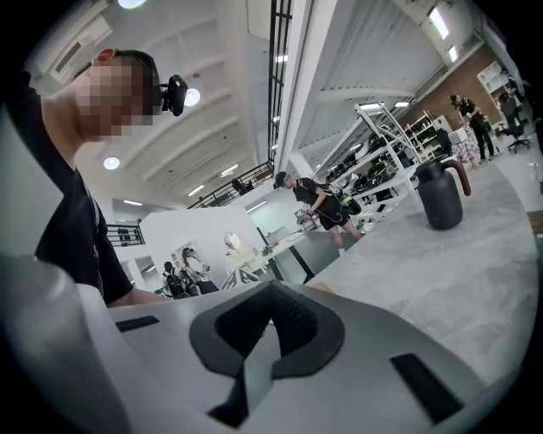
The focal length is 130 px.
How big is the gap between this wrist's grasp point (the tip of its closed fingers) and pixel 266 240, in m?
5.82

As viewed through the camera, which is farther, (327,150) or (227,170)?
(227,170)

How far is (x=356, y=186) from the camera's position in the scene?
1943 millimetres

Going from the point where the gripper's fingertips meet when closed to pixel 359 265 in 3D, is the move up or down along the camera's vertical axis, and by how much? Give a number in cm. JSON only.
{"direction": "down", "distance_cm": 12.4}

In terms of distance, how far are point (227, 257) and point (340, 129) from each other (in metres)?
5.28

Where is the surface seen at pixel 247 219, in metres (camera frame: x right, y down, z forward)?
(-0.763, 0.027, 3.789)

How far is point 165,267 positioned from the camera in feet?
6.97

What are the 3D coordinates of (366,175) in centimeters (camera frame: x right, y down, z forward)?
(139.8, -64.3, 159.7)

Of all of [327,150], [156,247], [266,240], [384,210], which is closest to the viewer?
[384,210]

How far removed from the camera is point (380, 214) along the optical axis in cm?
156.5

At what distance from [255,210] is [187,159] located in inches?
166.54

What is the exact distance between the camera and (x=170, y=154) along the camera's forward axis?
4389 millimetres

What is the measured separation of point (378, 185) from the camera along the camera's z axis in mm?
1448

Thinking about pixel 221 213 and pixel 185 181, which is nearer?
pixel 221 213

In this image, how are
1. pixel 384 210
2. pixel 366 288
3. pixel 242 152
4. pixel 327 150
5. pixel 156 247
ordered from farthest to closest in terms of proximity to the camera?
pixel 242 152 > pixel 327 150 > pixel 156 247 > pixel 384 210 > pixel 366 288

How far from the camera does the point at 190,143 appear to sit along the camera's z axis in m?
4.59

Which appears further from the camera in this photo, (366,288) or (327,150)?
(327,150)

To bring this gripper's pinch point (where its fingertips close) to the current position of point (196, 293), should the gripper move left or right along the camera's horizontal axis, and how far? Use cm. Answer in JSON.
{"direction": "left", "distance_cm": 157.4}

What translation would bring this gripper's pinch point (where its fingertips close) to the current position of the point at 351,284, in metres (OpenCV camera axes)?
(0.262, 0.161, 0.242)

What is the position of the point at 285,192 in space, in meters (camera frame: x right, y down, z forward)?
(0.622, -1.242, 6.144)

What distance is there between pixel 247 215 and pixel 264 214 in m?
2.19

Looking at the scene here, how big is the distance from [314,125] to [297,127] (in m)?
1.01

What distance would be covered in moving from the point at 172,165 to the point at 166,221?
10.874 feet

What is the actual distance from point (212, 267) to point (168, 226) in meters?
1.96

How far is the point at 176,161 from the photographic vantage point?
4917mm

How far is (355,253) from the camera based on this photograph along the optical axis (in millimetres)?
496

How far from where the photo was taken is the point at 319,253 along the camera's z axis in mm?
2744
